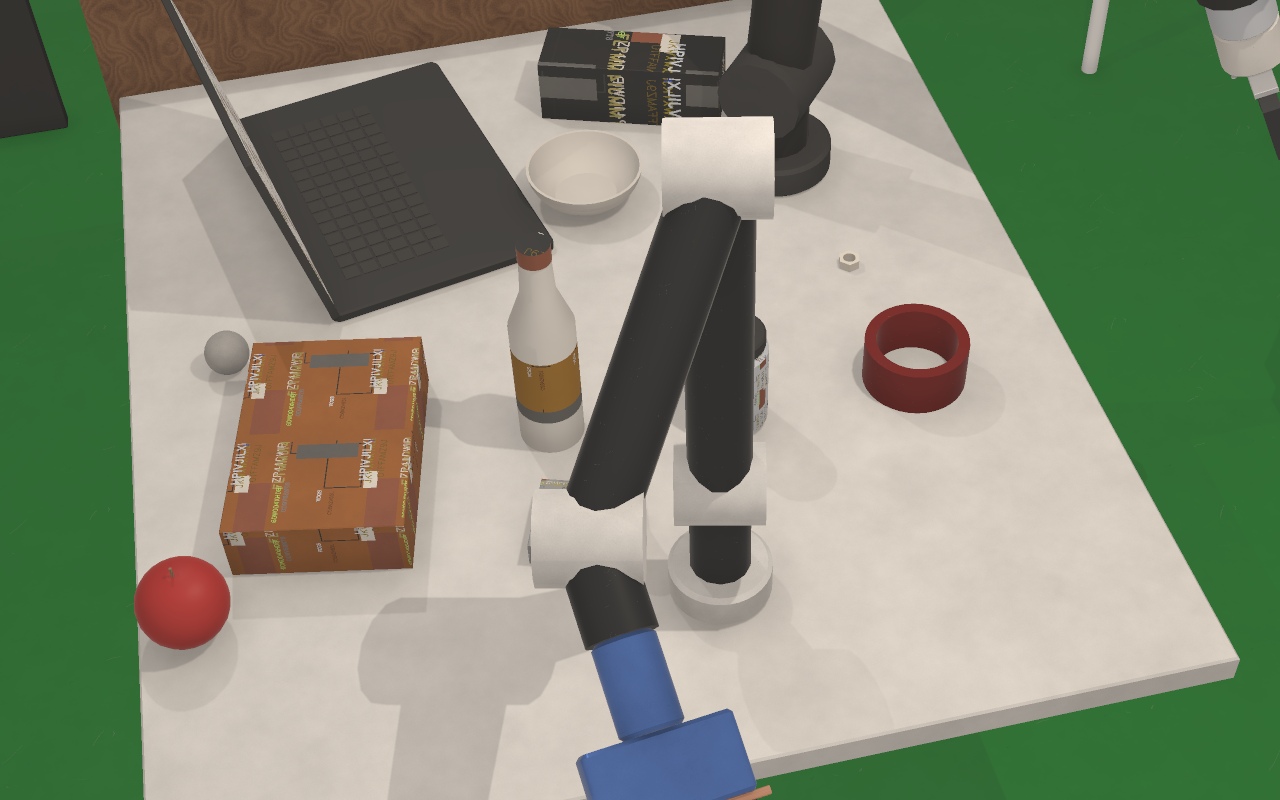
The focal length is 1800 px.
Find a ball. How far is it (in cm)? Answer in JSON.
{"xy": [226, 352], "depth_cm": 171.7}
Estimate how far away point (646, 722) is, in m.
1.164
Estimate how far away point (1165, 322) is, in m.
2.859
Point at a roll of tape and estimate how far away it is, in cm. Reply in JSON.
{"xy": [916, 334], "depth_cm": 172.6}
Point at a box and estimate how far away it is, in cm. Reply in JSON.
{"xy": [629, 76], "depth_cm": 194.4}
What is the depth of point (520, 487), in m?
1.636
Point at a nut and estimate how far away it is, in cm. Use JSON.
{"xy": [846, 258], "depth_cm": 182.4}
